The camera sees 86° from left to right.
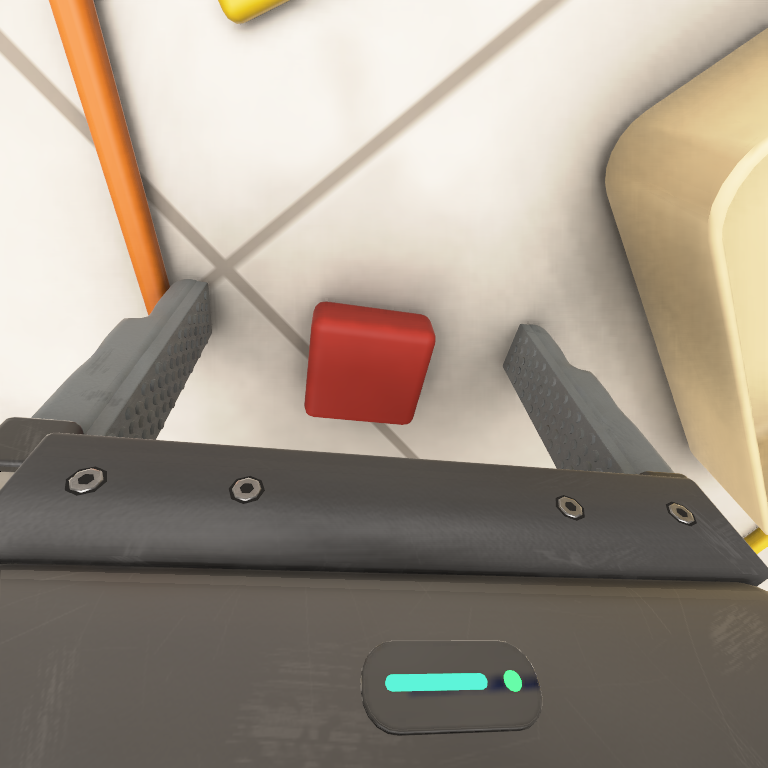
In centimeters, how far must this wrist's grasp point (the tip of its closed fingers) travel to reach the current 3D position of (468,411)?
6.0

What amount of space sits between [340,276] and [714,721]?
0.129 m

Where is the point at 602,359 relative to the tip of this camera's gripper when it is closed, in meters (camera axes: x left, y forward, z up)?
(-0.094, 0.016, -0.011)

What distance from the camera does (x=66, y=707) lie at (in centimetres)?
3.6

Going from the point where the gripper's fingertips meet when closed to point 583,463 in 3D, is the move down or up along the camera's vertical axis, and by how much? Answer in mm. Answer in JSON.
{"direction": "down", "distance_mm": 42}

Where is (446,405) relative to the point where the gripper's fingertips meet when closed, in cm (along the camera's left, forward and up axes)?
(-3.2, 2.5, -3.0)

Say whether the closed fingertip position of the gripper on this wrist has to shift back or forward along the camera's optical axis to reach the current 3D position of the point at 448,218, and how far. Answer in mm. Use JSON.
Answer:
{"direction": "back", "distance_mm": 21}

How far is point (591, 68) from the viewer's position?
0.109 m

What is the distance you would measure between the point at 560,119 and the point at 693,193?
1.82 inches

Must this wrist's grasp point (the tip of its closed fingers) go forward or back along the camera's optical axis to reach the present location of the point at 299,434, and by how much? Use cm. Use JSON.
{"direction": "forward", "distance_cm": 2.9}

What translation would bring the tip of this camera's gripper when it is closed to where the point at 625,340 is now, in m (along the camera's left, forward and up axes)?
(-0.101, 0.011, -0.003)

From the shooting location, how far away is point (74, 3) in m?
0.090

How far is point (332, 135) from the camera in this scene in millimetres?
114

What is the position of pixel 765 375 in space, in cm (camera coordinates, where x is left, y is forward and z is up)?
(-16.2, 17.5, 0.4)

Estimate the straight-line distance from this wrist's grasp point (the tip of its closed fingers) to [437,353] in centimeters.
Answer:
2.9

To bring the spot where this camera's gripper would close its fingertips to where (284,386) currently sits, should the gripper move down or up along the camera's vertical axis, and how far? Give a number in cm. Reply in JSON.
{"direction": "down", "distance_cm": 2.2}

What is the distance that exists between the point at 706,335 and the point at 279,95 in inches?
5.22

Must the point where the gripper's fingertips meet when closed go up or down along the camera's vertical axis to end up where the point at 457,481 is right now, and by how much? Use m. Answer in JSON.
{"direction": "down", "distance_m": 0.037}

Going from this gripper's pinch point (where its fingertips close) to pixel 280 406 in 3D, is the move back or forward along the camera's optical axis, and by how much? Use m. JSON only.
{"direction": "forward", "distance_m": 0.019}

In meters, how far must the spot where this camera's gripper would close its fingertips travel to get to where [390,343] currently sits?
0.019
